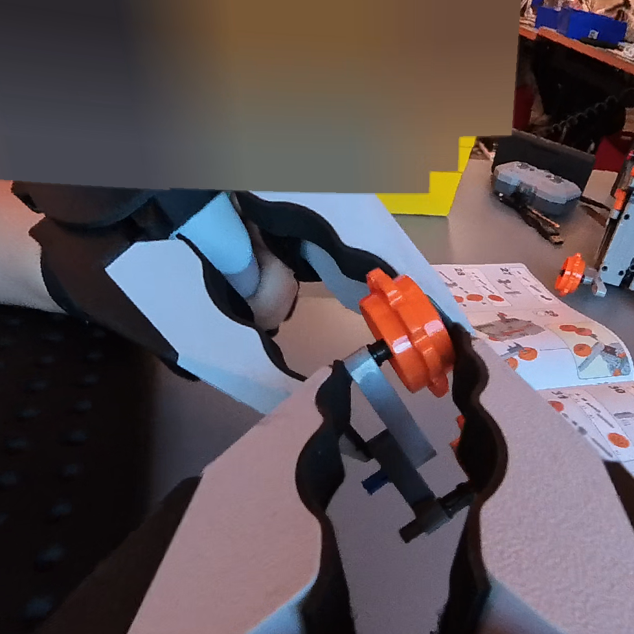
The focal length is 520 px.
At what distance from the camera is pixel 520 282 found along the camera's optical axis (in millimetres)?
474

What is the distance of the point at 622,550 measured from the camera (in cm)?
6.6

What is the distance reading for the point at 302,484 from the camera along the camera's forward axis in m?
0.090

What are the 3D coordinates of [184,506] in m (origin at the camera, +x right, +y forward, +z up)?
(-0.021, 0.087, -0.032)

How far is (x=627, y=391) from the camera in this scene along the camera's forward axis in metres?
0.339

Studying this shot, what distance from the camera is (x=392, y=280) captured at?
14.9cm

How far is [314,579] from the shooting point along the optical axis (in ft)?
0.226

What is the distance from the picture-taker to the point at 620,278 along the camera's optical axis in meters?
0.465

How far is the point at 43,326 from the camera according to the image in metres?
0.332

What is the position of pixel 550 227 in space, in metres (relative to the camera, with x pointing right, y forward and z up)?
(0.272, 0.588, 0.101)

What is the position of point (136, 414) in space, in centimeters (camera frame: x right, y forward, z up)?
(-8.8, 27.7, -5.2)

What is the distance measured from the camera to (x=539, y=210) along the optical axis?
62.4 cm
